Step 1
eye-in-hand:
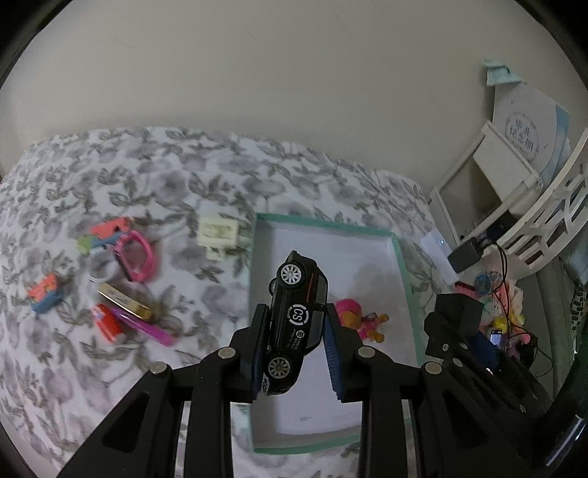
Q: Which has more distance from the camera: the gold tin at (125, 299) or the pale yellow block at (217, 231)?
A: the pale yellow block
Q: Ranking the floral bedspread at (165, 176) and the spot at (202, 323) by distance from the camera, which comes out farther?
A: the floral bedspread at (165, 176)
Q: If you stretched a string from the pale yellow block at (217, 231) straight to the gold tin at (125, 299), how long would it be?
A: 5.8 inches
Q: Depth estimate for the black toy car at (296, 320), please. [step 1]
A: 3.9 inches
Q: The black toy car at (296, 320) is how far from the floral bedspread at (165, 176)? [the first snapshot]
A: 14.1 inches
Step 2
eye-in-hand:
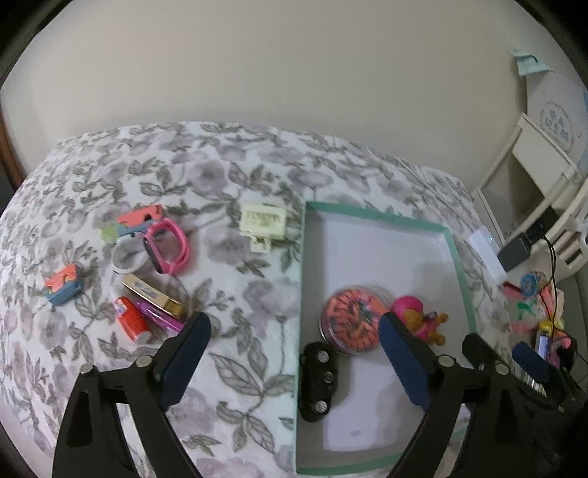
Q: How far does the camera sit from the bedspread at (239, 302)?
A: 9.0 inches
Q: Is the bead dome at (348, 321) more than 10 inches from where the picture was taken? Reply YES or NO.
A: NO
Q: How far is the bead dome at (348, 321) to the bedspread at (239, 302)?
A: 4.5 inches
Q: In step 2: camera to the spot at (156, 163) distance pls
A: 13.0 inches
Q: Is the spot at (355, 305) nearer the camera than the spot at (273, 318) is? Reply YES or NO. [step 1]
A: NO
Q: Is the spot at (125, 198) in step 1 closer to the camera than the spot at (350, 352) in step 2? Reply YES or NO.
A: NO
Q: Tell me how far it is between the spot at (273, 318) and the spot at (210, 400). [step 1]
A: 2.1 inches
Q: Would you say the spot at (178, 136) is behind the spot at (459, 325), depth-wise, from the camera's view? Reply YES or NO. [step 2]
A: YES
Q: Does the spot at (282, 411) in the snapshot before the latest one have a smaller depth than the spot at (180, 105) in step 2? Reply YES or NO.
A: YES
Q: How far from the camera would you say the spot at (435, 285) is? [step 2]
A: 10.5 inches
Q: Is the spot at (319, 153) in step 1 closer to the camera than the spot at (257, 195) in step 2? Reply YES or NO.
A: NO
